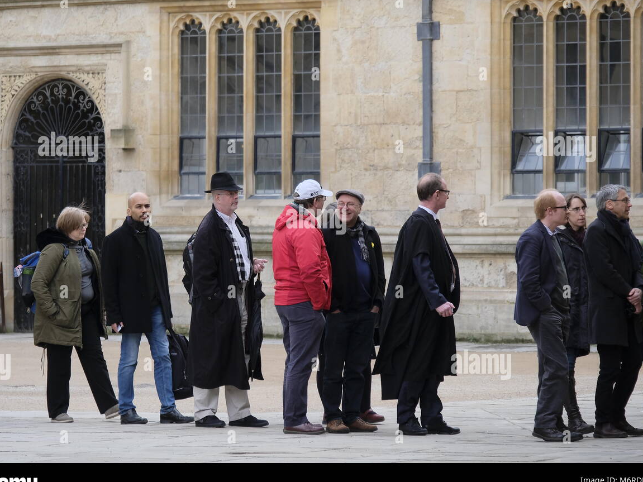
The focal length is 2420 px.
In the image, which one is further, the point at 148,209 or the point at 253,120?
the point at 253,120

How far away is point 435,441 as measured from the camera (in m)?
16.1

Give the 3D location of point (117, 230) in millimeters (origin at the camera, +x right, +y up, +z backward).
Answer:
(-1609, 79, -19034)

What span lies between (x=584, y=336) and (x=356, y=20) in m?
16.7

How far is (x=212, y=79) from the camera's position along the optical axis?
34.9m

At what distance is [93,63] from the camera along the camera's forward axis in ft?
116

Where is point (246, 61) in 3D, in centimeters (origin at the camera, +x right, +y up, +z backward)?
(-107, 256, -3456)

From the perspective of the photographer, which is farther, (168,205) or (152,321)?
(168,205)

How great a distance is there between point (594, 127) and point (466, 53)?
2.02 metres

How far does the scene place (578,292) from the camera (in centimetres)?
1687

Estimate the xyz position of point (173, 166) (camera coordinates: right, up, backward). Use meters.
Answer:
(-2.15, 1.09, -35.10)

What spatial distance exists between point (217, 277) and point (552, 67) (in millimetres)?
15097

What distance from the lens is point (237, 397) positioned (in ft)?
59.2

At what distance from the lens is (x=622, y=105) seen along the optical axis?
3172 centimetres

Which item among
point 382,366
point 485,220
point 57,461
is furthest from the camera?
point 485,220

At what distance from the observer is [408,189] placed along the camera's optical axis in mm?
32556

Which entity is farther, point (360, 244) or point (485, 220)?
point (485, 220)

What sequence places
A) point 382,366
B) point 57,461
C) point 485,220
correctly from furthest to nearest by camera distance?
point 485,220 → point 382,366 → point 57,461

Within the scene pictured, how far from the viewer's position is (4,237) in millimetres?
36183

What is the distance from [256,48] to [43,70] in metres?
3.38

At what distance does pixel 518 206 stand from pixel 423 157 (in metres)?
1.49

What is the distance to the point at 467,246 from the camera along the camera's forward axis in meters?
31.9

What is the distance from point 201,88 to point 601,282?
18.5 metres
